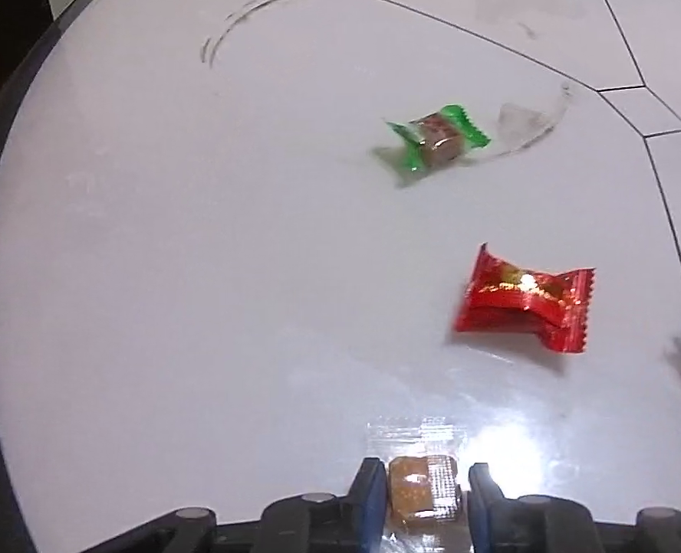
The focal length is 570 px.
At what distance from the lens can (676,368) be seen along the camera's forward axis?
19.5cm

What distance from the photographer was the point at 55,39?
1.143 feet

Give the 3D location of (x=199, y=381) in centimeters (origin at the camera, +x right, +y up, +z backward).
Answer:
(-5.0, -3.5, -19.3)

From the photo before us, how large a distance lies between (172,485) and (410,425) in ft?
0.267

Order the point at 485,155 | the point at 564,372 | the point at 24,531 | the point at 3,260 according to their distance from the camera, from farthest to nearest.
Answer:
the point at 485,155 > the point at 3,260 > the point at 564,372 > the point at 24,531

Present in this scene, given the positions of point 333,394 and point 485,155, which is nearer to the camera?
point 333,394

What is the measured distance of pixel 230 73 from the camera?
30.7 centimetres

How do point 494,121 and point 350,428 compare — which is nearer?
point 350,428

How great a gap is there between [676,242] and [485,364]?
0.124 metres

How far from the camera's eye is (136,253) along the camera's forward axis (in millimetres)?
228

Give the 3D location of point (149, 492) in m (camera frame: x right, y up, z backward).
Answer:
(-0.064, -0.067, -0.169)

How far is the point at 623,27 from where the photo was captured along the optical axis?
0.375 m

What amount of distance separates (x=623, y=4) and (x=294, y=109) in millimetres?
322

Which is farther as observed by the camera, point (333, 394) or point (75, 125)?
point (75, 125)

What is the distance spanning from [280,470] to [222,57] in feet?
0.807

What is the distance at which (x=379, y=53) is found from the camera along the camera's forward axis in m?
0.321

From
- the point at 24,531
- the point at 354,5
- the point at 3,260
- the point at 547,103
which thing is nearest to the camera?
the point at 24,531

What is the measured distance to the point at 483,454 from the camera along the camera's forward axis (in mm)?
177

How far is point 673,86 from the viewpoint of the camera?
327 millimetres

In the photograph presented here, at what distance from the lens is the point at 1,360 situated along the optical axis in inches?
7.79

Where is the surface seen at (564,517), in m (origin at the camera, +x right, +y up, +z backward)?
(0.038, -0.042, -0.088)

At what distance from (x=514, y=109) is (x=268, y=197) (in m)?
0.144

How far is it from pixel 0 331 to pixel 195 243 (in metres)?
0.092
